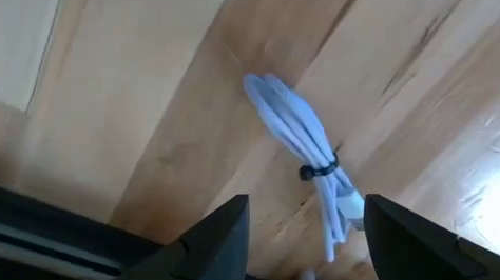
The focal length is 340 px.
how far the black strap from gripper fingers
Reply in plain English. -> Roughly 5.5 centimetres.
